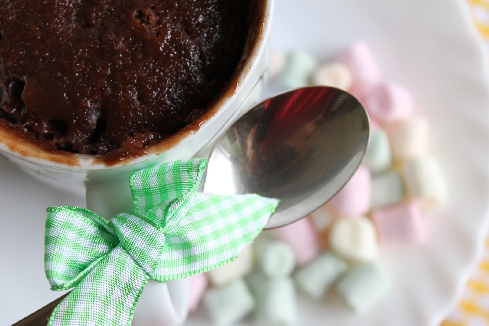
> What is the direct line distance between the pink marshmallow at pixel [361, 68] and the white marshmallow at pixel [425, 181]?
1.4 inches
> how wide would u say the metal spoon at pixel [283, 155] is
1.1 inches
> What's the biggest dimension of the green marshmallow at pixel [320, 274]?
0.5 inches
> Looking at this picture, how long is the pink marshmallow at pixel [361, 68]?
0.6 inches
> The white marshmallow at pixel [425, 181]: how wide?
0.4 inches
